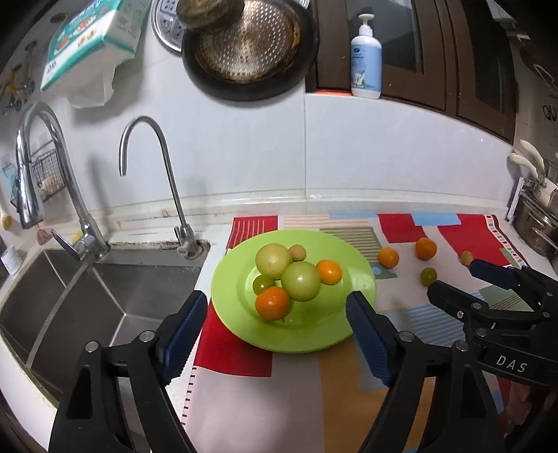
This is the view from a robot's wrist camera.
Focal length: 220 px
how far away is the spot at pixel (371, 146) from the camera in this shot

0.357 metres.

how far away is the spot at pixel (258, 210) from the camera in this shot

0.426 metres.

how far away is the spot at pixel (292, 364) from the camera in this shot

0.198 metres.

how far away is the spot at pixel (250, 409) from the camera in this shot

0.156 metres.

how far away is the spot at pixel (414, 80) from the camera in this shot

0.311 metres.

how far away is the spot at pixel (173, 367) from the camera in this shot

0.067 metres.

